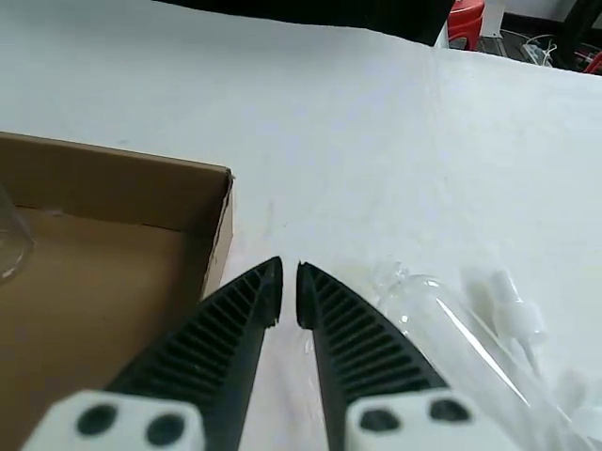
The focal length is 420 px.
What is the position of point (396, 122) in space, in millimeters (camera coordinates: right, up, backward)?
(73, 85, -350)

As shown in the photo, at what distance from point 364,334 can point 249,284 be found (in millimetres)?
42

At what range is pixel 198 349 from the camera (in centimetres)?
9.6

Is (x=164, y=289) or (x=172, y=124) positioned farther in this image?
(x=172, y=124)

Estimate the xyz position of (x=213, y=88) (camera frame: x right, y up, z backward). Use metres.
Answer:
(-0.079, 0.113, -0.350)

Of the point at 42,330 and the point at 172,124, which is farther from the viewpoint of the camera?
the point at 172,124

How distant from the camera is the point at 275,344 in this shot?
214 mm

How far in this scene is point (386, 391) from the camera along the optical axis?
0.275 ft

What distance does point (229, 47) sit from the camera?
0.393m

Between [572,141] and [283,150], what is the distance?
0.246 m

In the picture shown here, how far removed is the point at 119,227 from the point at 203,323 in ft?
0.528

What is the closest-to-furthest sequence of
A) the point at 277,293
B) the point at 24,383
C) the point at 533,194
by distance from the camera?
the point at 277,293
the point at 24,383
the point at 533,194

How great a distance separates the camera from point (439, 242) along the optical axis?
27.1 cm

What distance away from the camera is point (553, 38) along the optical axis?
4.887 feet

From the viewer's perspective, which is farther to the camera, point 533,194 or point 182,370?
point 533,194

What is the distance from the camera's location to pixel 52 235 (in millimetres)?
239

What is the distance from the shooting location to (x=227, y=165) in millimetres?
294

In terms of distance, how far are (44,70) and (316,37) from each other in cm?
24.1

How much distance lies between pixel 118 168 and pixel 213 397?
0.511ft

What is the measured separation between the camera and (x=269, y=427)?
189 millimetres

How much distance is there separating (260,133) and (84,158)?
0.143m

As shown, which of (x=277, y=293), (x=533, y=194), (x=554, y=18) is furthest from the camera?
(x=554, y=18)

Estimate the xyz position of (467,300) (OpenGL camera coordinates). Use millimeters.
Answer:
(91, -43, -245)
